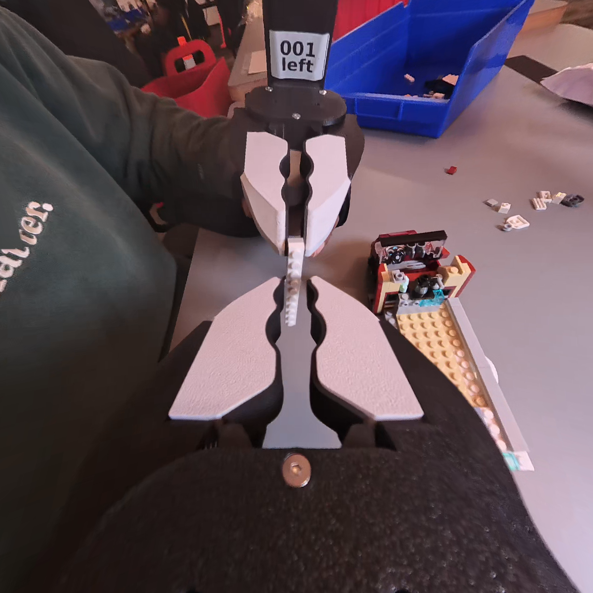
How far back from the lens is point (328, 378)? Measured from the camera, point (328, 378) is 73 millimeters away.
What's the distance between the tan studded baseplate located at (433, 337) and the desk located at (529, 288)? Between the tan studded baseplate located at (433, 337) and the desk located at (529, 288), the distance is 111 millimeters.
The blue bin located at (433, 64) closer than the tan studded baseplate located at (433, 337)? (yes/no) No
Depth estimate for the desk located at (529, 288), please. In camera coordinates, the desk located at (529, 288) has a depth of 218 millimeters.
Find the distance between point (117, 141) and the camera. The range from the camera to point (117, 141) is 272 millimeters.
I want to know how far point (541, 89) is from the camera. Point (541, 89) lies at roughly 399 millimeters from the camera.
